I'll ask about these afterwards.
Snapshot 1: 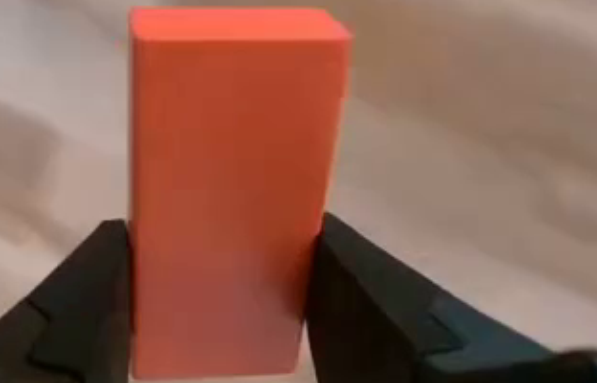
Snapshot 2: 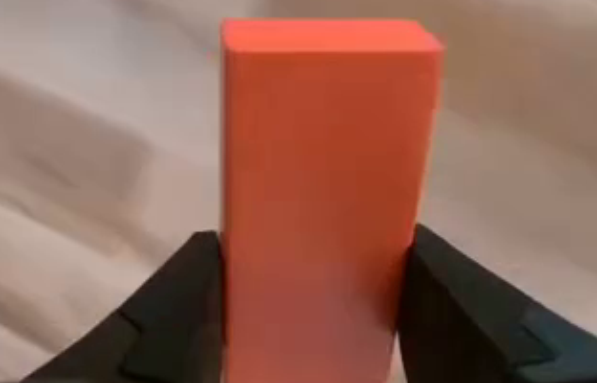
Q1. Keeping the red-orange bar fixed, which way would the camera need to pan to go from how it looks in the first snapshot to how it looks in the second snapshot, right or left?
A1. left

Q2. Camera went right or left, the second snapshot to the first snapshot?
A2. right

